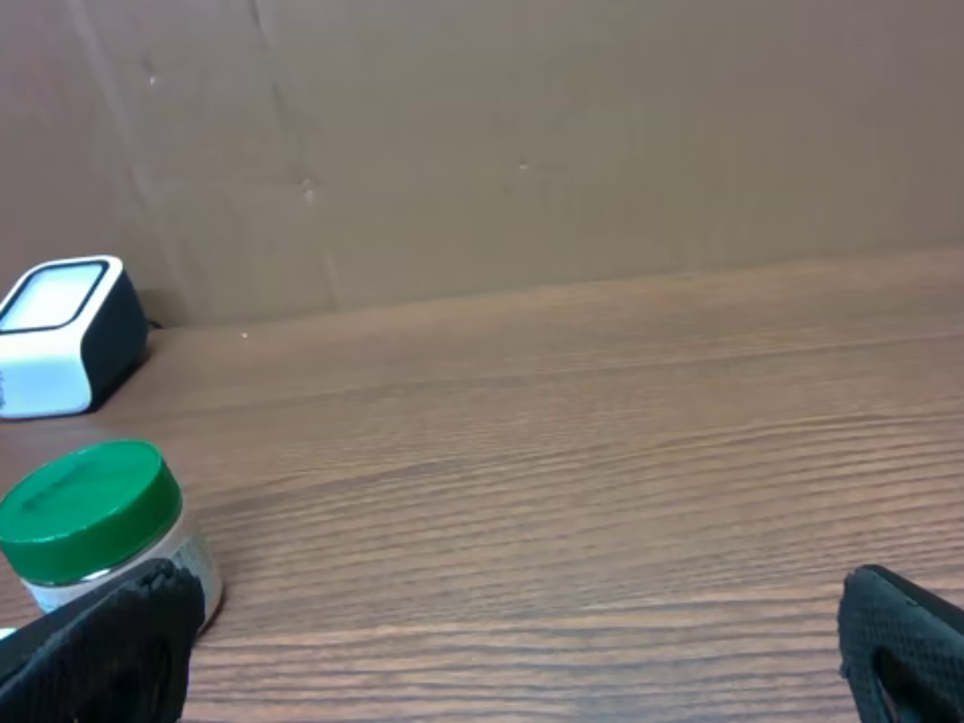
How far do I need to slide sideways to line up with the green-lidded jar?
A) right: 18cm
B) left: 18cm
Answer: B
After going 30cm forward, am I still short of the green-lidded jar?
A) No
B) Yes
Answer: A
